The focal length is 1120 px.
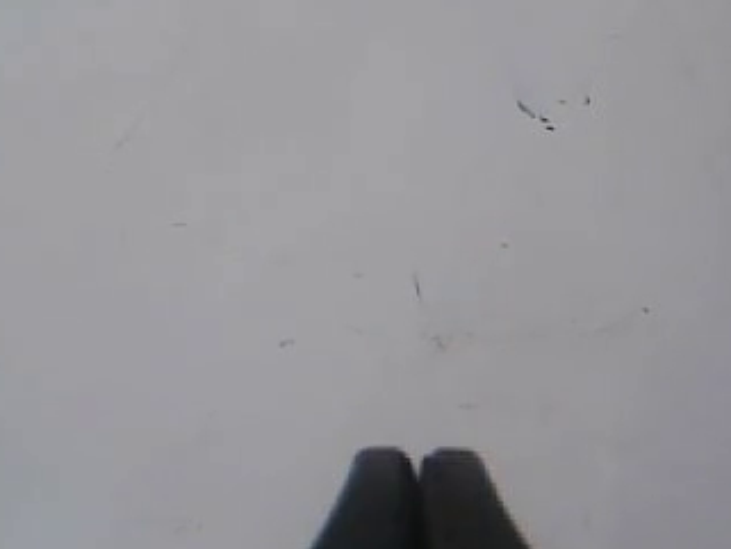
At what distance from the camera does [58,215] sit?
30.6 cm

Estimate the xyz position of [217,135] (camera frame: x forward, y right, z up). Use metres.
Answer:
(0.328, -0.043, 0.041)

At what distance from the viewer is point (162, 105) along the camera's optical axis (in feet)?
1.098

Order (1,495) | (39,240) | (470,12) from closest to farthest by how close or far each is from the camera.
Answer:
(1,495), (39,240), (470,12)

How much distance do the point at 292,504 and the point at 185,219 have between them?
9.4 cm

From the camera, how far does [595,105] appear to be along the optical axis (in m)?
0.339

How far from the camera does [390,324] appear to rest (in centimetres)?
28.4

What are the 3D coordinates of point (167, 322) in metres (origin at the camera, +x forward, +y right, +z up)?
(0.282, -0.049, -0.012)

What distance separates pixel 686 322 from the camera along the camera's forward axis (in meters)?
0.287

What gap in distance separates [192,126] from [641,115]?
0.135 m

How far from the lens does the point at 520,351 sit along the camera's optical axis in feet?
0.914

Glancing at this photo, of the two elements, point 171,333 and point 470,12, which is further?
point 470,12

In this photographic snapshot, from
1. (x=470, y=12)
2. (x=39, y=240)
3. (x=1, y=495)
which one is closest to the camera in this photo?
(x=1, y=495)

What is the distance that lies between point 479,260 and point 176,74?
0.116 m

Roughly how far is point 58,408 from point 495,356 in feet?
0.343

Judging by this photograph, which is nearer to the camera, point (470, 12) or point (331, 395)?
point (331, 395)

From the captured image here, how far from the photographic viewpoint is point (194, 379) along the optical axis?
0.889 ft

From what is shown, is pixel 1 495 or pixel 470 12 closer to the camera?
pixel 1 495

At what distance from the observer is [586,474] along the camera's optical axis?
0.256 metres

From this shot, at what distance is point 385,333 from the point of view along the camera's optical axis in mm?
281

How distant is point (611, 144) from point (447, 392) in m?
0.104

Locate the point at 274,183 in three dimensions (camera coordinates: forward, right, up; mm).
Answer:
(316, -26, 26)

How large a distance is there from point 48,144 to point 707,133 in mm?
193
